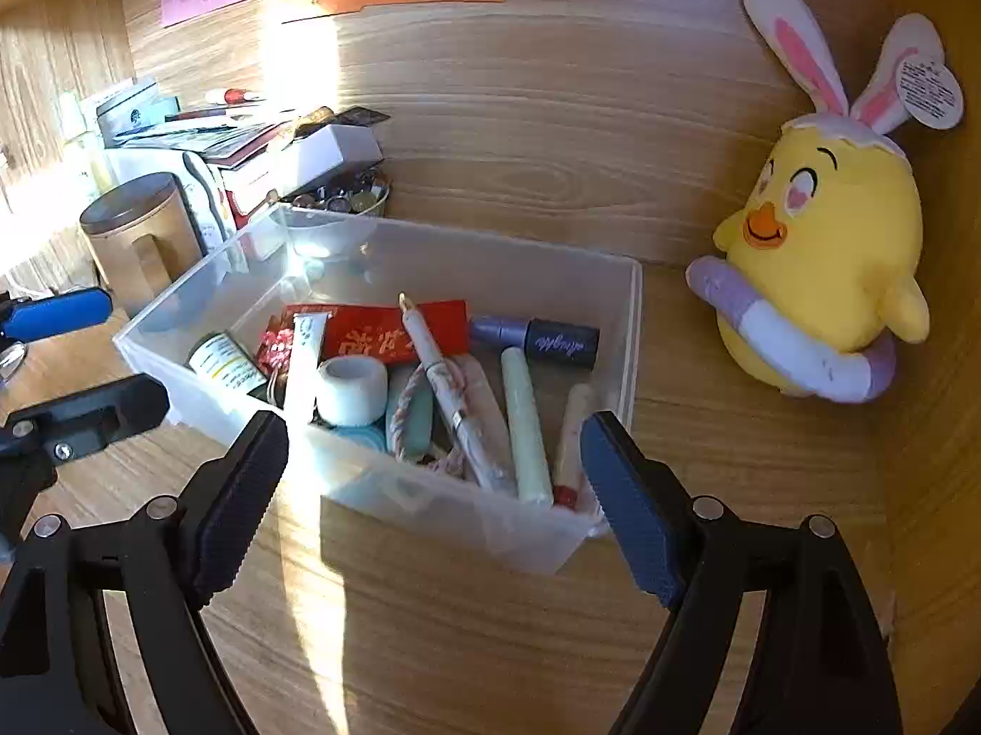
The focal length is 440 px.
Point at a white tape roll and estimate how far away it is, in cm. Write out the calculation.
Location: (353, 380)
Edges: (315, 392), (387, 392)
Apparent span = 387 - 315 = 72 px
True span: about 3.7 cm
Distance from the camera = focal length * true span / apparent span = 440 * 3.7 / 72 = 22.6 cm
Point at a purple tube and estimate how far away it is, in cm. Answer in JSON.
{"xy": [537, 341], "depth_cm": 25.8}
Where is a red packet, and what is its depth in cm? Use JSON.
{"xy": [396, 335], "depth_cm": 26.8}
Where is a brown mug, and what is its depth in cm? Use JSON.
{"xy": [140, 237], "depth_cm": 27.1}
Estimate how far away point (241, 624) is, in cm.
15.3
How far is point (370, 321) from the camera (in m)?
0.281
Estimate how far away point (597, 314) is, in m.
0.255
